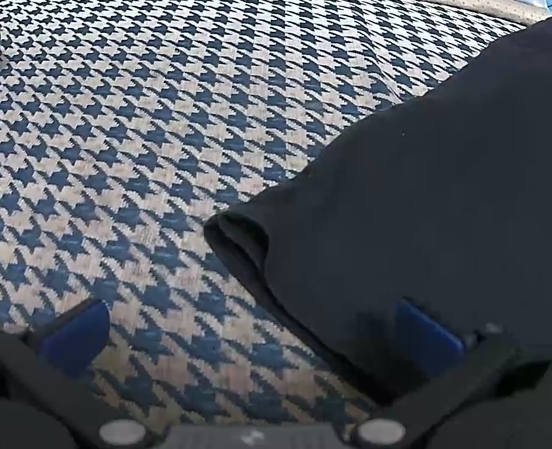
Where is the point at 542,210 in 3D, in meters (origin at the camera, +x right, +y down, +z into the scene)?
(0.156, -0.006, 0.221)

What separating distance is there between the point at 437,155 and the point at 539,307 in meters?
0.101

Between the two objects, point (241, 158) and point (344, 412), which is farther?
point (241, 158)

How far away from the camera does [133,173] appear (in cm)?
23.7

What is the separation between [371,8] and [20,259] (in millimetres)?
379

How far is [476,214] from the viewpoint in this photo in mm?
215

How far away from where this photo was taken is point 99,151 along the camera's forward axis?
0.248 m

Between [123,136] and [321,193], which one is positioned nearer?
[321,193]

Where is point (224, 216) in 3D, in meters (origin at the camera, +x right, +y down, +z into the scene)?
(-0.024, -0.004, 0.202)

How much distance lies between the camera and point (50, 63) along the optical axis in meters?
0.305

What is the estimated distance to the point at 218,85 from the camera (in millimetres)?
297

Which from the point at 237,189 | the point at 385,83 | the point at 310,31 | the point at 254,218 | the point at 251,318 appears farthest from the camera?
the point at 310,31

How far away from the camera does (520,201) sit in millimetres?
224

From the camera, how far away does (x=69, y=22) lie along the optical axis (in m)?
0.348

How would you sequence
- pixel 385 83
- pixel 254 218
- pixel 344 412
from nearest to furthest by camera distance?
pixel 344 412 < pixel 254 218 < pixel 385 83

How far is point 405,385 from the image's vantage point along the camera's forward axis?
16.1 cm

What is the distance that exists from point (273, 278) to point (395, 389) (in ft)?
0.230

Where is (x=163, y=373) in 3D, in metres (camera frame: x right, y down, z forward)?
(-0.044, 0.060, 0.164)

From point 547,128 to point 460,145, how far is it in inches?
3.28

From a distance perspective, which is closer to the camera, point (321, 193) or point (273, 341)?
point (273, 341)

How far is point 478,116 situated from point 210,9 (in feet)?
0.836

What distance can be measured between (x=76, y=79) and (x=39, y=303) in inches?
7.55

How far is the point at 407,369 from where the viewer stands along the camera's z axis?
0.165 metres
